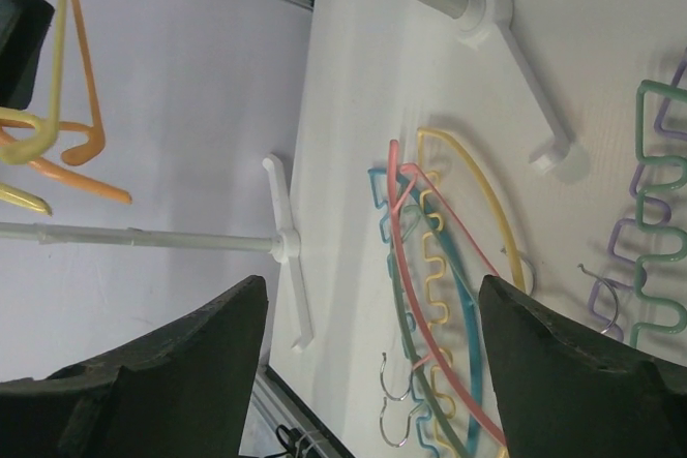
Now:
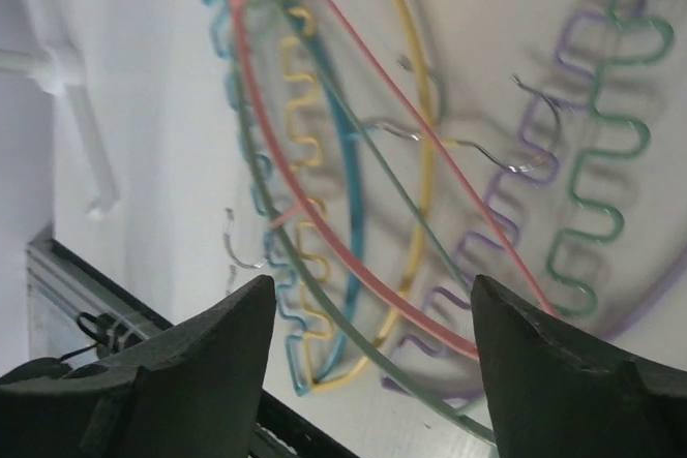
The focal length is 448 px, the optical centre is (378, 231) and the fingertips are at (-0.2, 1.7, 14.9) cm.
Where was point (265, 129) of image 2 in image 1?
[410, 295]
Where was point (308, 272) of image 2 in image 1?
[439, 407]
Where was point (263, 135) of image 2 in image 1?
[408, 299]
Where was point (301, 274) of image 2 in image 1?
[433, 408]
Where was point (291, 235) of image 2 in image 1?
[427, 376]
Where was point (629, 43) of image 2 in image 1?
[666, 241]
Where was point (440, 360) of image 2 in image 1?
out of view
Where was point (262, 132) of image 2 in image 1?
[407, 297]
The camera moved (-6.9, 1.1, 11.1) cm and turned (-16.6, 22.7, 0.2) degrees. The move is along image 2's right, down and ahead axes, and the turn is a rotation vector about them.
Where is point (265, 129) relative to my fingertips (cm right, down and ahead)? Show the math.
Match in image 1: (410, 295)
Lens distortion: small
Corrected for the turn = (410, 295) rotated by (16.6, -22.7, -0.2) degrees = (226, 163)
Shift in x = 226 − 265 = -39 px
Pixels from centre = 226 − 378 = -152 px
Depth = (focal length × move right − pixels from centre × move ahead) ÷ shift = (448 × (-6.9) − (-152) × 11.1) ÷ (-39) = (-3091.2 − (-1687.2)) ÷ (-39) = -1404 ÷ (-39) = 36.0 cm
Right of the camera = (x − centre x) × depth ÷ focal length = (265 − 378) × 36.0 ÷ 448 = -9.1 cm
Down from the camera = (y − centre y) × depth ÷ focal length = (129 − 231) × 36.0 ÷ 448 = -8.2 cm
From the fingertips = (right, down, depth) − fingertips = (-9.1, -8.2, 36.0) − (-0.2, 1.7, 14.9) = (-8.9, -9.9, 21.1) cm
Is that point where the fingertips would close? no
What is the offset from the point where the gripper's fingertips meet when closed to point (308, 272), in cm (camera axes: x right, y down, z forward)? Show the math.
Match in image 1: (439, 407)
Lens distortion: small
Corrected for the turn = (439, 407) rotated by (16.6, -22.7, -0.2) degrees = (259, 270)
Shift in x = 259 − 308 = -49 px
Pixels from centre = 259 − 378 = -119 px
Depth = (focal length × move right − pixels from centre × move ahead) ÷ shift = (448 × (-6.9) − (-119) × 11.1) ÷ (-49) = (-3091.2 − (-1320.9)) ÷ (-49) = -1770.3 ÷ (-49) = 36.1 cm
Right of the camera = (x − centre x) × depth ÷ focal length = (308 − 378) × 36.1 ÷ 448 = -5.6 cm
Down from the camera = (y − centre y) × depth ÷ focal length = (272 − 231) × 36.1 ÷ 448 = 3.3 cm
From the fingertips = (right, down, depth) − fingertips = (-5.6, 3.3, 36.1) − (-0.2, 1.7, 14.9) = (-5.4, 1.6, 21.2) cm
Is that point where the fingertips would close? no
